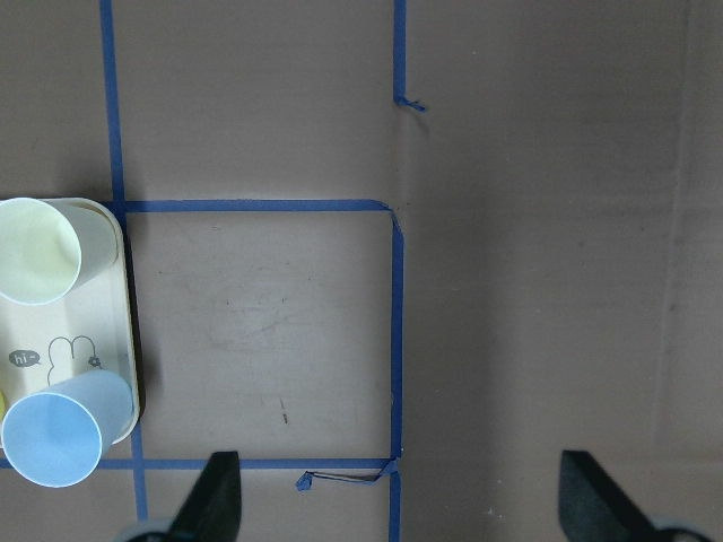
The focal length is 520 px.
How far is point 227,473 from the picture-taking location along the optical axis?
0.434ft

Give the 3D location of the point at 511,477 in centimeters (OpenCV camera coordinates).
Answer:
(13.7, 19.1, 49.0)

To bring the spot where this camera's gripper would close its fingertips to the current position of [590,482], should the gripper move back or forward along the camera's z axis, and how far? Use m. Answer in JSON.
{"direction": "back", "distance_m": 0.034}

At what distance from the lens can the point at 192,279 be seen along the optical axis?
0.461 metres

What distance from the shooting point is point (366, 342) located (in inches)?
18.48

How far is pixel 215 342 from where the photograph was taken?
470 mm

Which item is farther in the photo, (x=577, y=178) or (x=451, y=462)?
(x=451, y=462)

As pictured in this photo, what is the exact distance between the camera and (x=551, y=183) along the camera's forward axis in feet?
1.467

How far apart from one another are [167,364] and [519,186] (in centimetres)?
34.8

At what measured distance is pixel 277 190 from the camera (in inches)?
17.65

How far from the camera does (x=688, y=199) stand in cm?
45.0

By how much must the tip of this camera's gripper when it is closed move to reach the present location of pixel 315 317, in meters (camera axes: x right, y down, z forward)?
(-0.056, -0.018, 0.306)

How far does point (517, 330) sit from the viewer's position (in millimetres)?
467

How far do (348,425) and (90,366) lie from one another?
0.240m

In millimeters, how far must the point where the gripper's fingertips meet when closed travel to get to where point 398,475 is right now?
355

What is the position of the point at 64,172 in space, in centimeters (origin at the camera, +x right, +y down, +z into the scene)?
(-25.6, -8.7, 44.8)

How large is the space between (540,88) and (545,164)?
62 millimetres

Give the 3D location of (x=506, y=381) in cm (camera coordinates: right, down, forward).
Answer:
(12.9, 9.8, 47.5)

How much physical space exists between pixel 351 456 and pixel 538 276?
9.31 inches

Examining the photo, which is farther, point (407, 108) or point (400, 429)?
point (400, 429)

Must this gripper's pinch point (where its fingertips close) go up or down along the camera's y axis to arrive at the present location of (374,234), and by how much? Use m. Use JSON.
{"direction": "up", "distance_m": 0.091}

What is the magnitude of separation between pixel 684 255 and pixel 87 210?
50.7 cm

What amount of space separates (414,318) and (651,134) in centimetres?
25.4

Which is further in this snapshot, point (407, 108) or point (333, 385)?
point (333, 385)

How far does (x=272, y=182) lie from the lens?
447 millimetres
